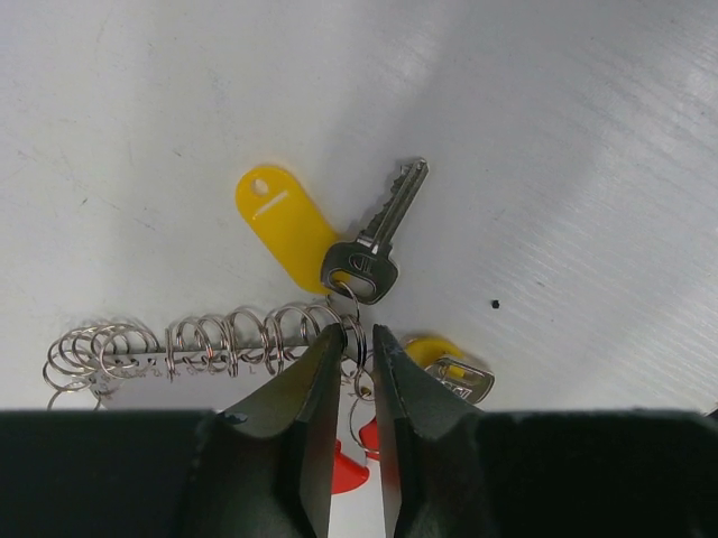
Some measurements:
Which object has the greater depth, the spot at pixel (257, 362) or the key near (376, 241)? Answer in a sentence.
The spot at pixel (257, 362) is deeper.

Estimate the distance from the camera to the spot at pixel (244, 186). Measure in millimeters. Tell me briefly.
Approximately 136 mm.

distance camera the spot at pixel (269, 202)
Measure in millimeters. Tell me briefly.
136 mm, roughly.

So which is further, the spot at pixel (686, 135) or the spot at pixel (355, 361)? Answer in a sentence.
It would be the spot at pixel (355, 361).

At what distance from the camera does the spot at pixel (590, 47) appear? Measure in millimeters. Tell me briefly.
Looks like 97 mm.

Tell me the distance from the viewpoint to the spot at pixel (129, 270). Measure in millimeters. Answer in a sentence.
That's 173 mm.

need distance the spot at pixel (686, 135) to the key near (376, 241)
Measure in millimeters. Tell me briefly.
Best guess: 81 mm.

